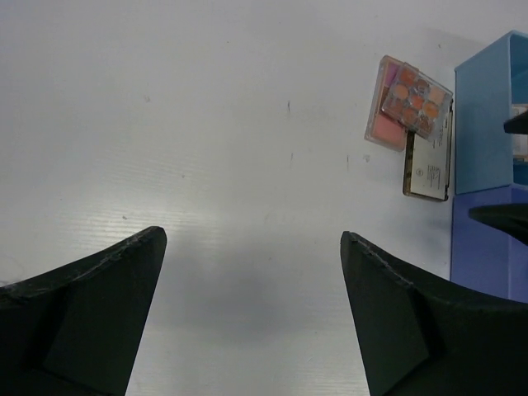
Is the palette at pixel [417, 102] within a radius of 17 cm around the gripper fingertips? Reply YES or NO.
NO.
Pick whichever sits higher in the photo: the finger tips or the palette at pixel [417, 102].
The palette at pixel [417, 102].
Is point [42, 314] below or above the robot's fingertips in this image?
Below.
